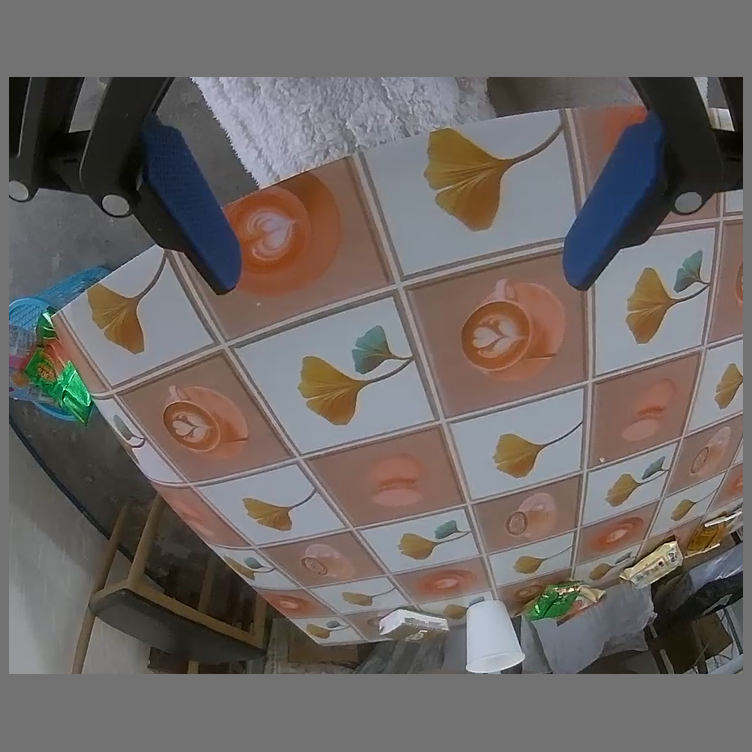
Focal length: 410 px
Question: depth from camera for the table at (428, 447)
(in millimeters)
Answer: Around 263 mm.

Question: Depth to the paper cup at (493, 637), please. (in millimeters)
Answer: Its depth is about 391 mm.

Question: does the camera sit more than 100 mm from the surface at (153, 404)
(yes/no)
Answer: yes

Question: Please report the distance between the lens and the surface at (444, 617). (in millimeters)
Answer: 462 mm from the camera.

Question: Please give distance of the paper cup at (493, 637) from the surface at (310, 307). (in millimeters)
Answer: Just about 426 mm.

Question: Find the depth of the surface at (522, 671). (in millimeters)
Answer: The surface at (522, 671) sits about 1105 mm away.

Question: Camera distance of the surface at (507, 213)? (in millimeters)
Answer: Around 172 mm.

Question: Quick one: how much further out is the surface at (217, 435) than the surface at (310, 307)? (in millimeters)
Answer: Around 52 mm deeper.

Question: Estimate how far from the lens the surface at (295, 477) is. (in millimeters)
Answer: Somewhere near 279 mm.

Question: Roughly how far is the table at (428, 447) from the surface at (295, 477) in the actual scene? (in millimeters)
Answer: 97 mm or so.

